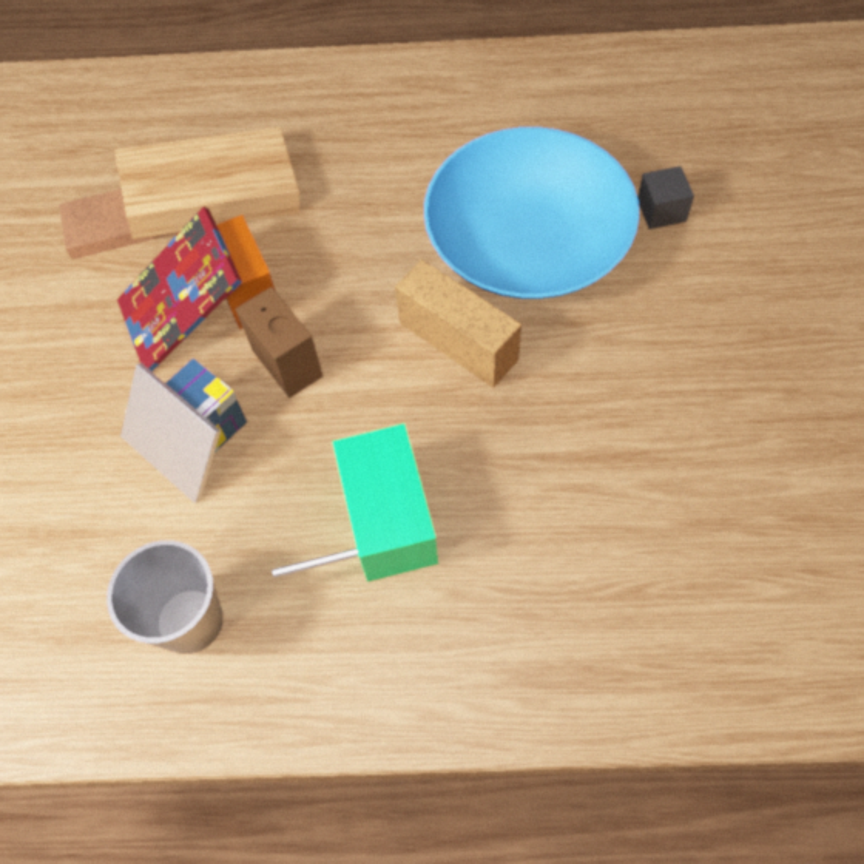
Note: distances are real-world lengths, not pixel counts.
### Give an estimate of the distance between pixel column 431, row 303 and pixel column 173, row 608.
31.6cm

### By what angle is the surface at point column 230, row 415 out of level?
90 degrees

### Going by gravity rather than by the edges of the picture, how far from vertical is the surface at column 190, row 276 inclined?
55 degrees

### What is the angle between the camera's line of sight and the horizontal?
63 degrees

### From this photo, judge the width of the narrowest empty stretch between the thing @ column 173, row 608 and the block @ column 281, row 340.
16.6cm

